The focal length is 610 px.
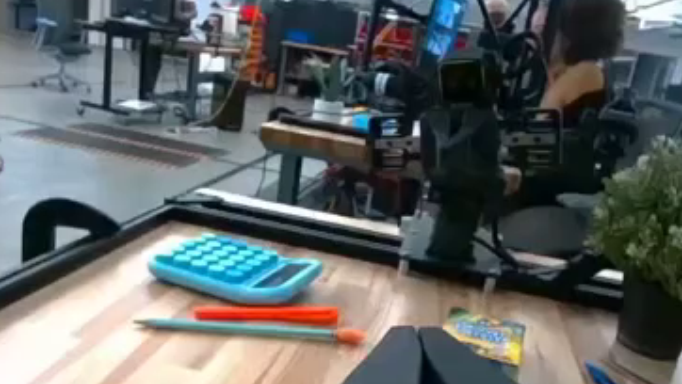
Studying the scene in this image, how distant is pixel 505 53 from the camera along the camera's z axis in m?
0.675

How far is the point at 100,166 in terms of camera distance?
170.97 inches

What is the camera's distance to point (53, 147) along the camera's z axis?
15.276ft

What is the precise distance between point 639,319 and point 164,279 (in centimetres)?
47.7

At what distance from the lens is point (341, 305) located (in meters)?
0.621

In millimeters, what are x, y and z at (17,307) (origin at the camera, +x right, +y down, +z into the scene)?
(-272, 98, 519)

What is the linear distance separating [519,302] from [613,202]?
178 mm

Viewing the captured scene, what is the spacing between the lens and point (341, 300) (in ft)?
2.075

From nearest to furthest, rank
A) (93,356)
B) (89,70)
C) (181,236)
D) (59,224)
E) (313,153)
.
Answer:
(93,356), (59,224), (181,236), (313,153), (89,70)

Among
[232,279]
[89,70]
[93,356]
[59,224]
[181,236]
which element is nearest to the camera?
[93,356]

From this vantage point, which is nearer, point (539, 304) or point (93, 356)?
point (93, 356)

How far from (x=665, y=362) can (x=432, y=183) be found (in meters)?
0.326

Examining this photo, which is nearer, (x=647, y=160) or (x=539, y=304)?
(x=647, y=160)

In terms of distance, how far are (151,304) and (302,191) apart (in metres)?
1.610

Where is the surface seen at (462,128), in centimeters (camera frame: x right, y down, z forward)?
(13.8, -7.0, 69.4)

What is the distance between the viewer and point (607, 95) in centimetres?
63.6

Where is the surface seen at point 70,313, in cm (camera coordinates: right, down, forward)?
(-22.9, 10.4, 52.1)

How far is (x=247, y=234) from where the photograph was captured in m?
0.798

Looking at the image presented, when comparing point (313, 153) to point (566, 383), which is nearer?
point (566, 383)

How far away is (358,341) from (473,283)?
24.3cm

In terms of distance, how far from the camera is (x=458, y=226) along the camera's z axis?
747 millimetres

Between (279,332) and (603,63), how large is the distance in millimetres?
438

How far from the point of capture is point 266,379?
46.1cm
